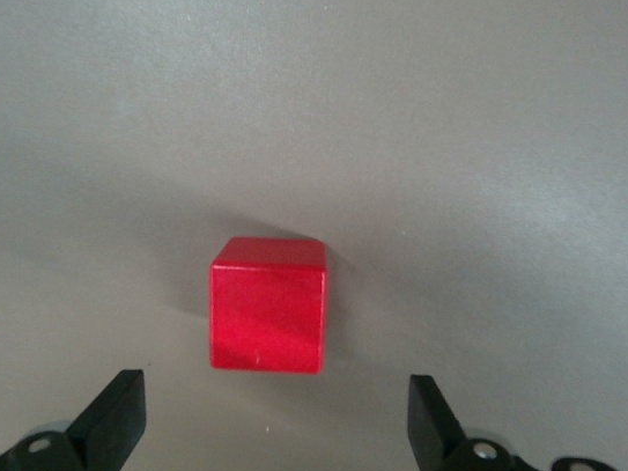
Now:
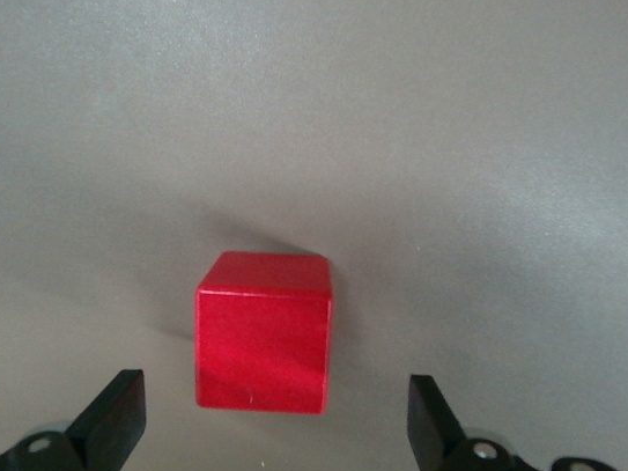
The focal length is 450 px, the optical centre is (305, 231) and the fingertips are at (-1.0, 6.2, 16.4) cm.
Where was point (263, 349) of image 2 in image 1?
[267, 315]
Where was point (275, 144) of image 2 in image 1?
[277, 142]
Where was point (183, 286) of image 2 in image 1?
[196, 268]
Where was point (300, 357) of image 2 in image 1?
[299, 321]
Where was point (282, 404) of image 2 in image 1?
[283, 364]
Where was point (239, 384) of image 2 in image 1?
[247, 346]
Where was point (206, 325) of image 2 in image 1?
[218, 295]
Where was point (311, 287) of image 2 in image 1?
[309, 264]
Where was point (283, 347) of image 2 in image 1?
[285, 313]
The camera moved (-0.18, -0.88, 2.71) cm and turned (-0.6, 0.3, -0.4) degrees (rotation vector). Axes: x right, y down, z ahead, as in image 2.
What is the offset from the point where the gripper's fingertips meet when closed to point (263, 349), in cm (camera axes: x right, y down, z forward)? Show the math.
Match in image 1: (267, 315)
Lens distortion: small
Corrected for the turn = (267, 315) rotated by (0.6, -0.3, 0.4) degrees = (264, 310)
Disparity in y = 310 - 349 = -39 px
Pixels from centre = 310 - 231 = 79 px
Depth = (focal length × move down - pixels from centre × move ahead) / disparity = (450 × (-0.88) - 79 × 2.71) / (-39) = (-396 - 214.09) / (-39) = -610.09 / (-39) = 15.6 cm
Right of the camera = (x - centre x) × depth / focal length = (263 - 305) × 15.6 / 450 = -1.5 cm
Down from the camera = (y - centre y) × depth / focal length = (349 - 231) × 15.6 / 450 = 4.1 cm
Offset = (right, down, depth) - fingertips = (-1.5, 4.1, 15.6) - (-1.0, 6.2, 16.4) = (-0.5, -2.1, -0.8) cm
Between the fingers? no
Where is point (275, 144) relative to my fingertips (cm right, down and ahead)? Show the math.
Match in image 1: (277, 142)
Lens distortion: small
Corrected for the turn = (277, 142) rotated by (0.6, -0.3, 0.4) degrees = (275, 137)
Disparity in y = 137 - 144 = -7 px, too small to triangulate
Depth by eye ≈ 19.4 cm
Right of the camera = (x - centre x) × depth / focal length = (275 - 305) × 19.4 / 450 = -1.3 cm
Down from the camera = (y - centre y) × depth / focal length = (144 - 231) × 19.4 / 450 = -3.8 cm
Offset = (right, down, depth) - fingertips = (-1.3, -3.8, 19.4) - (-1.0, 6.2, 16.4) = (-0.3, -10.0, 3.0) cm
Between the fingers? no
